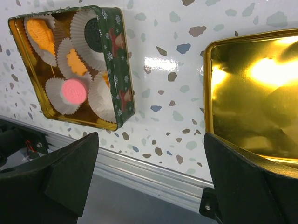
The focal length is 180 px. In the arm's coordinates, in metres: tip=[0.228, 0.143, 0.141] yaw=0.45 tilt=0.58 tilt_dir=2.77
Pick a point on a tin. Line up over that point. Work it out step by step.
Tin: pixel (116, 60)
Spot straight below the gripper: (190, 88)
Error right in the image ~ -0.097 m
Error up in the image ~ 0.038 m
Image right, in the arm's axes = (cos(yaw), sin(yaw)) = (cos(0.45), sin(0.45)) = (0.900, 0.435)
Image up, in the arm's axes = (-sin(yaw), cos(yaw)) = (-0.435, 0.900)
Move = error right * image right + error up * image up = -0.097 * (0.900, 0.435) + 0.038 * (-0.435, 0.900) = (-0.104, -0.008) m
Goal = tip + move = (0.228, 0.143) + (-0.104, -0.008) = (0.124, 0.135) m
Distance to move = sqrt((-0.104)**2 + (-0.008)**2) = 0.104 m
Lined up before the move (within 0.02 m)? 0.104 >= 0.02, so no
